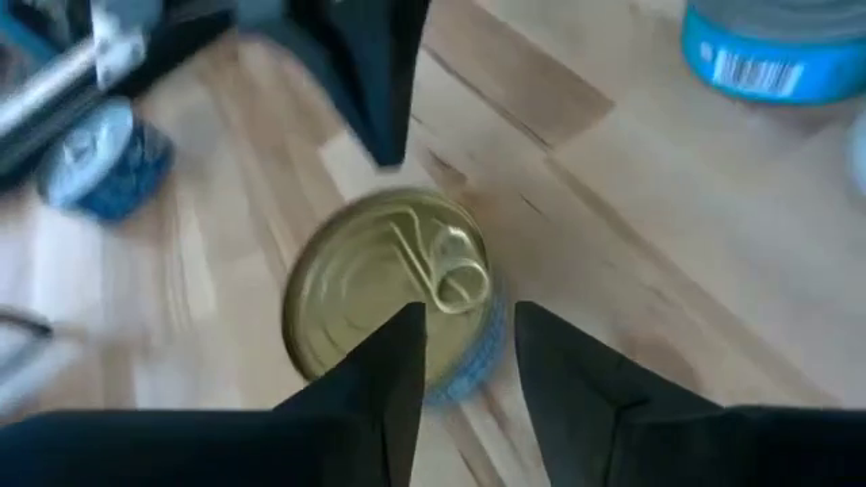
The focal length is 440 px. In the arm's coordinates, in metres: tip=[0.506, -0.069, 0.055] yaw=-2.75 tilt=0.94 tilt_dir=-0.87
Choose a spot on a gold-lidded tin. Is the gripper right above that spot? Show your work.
Gold-lidded tin: pixel (395, 252)
Going straight down, the gripper lands at: (530, 379)
Gap right in the image ≈ -0.041 m
Gap up in the image ≈ 0.046 m
Image right, in the arm's axes = (cos(yaw), sin(yaw)) = (cos(-2.75), sin(-2.75)) = (-0.924, -0.382)
Image up, in the arm's axes = (-sin(yaw), cos(yaw)) = (0.382, -0.924)
Move = gap right × image right + gap up × image up = -0.041 × (-0.924, -0.382) + 0.046 × (0.382, -0.924) = (0.055, -0.027) m
New position = tip + move = (0.506, -0.069) + (0.055, -0.027) = (0.561, -0.096) m
Length of the move = √(0.055² + (-0.027)²) = 0.061 m
Lined up (within 0.02 m)? 0.061 ≥ 0.02, so no
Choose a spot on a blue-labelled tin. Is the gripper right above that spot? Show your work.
Blue-labelled tin: pixel (106, 164)
Going straight down, the gripper lands at: (530, 379)
Gap right in the image ≈ -0.247 m
Gap up in the image ≈ 0.149 m
Image right, in the arm's axes = (cos(yaw), sin(yaw)) = (cos(-2.75), sin(-2.75)) = (-0.924, -0.382)
Image up, in the arm's axes = (-sin(yaw), cos(yaw)) = (0.382, -0.924)
Move = gap right × image right + gap up × image up = -0.247 × (-0.924, -0.382) + 0.149 × (0.382, -0.924) = (0.285, -0.043) m
New position = tip + move = (0.506, -0.069) + (0.285, -0.043) = (0.791, -0.112) m
Length of the move = √(0.285² + (-0.043)²) = 0.288 m
Lined up (within 0.02 m)? 0.288 ≥ 0.02, so no
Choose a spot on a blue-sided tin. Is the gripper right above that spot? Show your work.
Blue-sided tin: pixel (771, 49)
Going straight down, the gripper lands at: (530, 379)
Gap right in the image ≈ 0.103 m
Gap up in the image ≈ 0.098 m
Image right, in the arm's axes = (cos(yaw), sin(yaw)) = (cos(-2.75), sin(-2.75)) = (-0.924, -0.382)
Image up, in the arm's axes = (-sin(yaw), cos(yaw)) = (0.382, -0.924)
Move = gap right × image right + gap up × image up = 0.103 × (-0.924, -0.382) + 0.098 × (0.382, -0.924) = (-0.058, -0.130) m
New position = tip + move = (0.506, -0.069) + (-0.058, -0.130) = (0.448, -0.199) m
Length of the move = √((-0.058)² + (-0.130)²) = 0.142 m
Lined up (within 0.02 m)? 0.142 ≥ 0.02, so no
